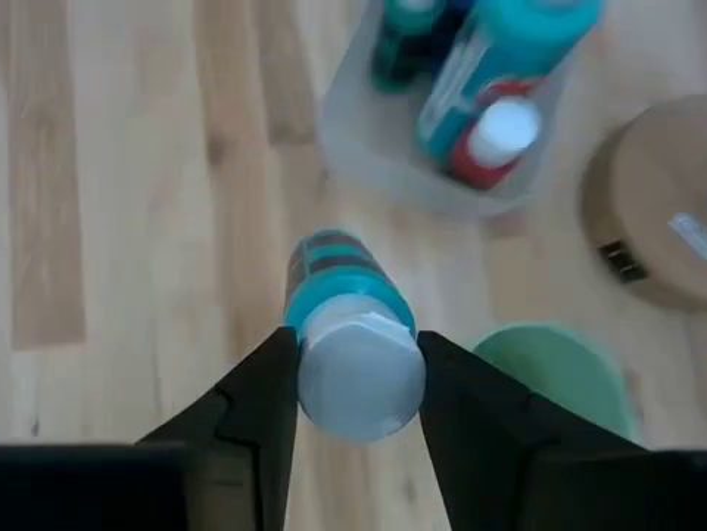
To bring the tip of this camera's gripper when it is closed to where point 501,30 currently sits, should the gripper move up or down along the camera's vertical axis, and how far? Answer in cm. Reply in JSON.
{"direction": "up", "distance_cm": 12.1}

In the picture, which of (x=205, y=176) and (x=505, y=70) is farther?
(x=205, y=176)

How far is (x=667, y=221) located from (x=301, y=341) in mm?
298

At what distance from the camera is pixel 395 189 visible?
1.083 ft

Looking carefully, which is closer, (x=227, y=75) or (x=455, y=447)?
(x=455, y=447)

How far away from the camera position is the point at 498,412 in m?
0.07

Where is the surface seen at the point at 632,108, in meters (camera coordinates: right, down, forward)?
(0.201, -0.114, 0.362)

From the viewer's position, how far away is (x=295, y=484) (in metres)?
0.29

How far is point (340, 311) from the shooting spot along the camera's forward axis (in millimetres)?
101

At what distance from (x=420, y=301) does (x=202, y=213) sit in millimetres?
156

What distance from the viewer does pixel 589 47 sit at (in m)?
0.37

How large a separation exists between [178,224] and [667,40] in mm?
383

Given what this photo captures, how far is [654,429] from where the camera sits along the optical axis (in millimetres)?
320

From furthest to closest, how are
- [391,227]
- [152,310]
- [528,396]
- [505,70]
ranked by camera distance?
[391,227] > [152,310] > [505,70] > [528,396]

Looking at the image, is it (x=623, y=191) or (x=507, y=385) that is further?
(x=623, y=191)

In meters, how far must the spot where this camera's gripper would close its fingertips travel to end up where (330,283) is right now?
0.02

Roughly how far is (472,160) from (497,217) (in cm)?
8.6

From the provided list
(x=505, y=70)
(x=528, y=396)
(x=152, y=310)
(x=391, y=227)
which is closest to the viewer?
(x=528, y=396)

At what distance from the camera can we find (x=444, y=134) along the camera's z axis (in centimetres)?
30.1

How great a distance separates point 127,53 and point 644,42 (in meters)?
0.38

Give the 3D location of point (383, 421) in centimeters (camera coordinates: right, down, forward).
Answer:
(0.6, 3.1, 9.7)

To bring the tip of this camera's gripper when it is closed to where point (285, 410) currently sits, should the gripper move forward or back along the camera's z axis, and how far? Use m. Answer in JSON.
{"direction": "back", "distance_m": 0.029}

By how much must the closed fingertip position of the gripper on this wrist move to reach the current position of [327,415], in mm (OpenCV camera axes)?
(-7, 11, -13)

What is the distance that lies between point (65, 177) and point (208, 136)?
0.10 m

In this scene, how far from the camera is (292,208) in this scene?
1.050ft

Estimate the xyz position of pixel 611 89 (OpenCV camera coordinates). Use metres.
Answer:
(0.187, -0.128, 0.363)

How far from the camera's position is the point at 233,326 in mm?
301
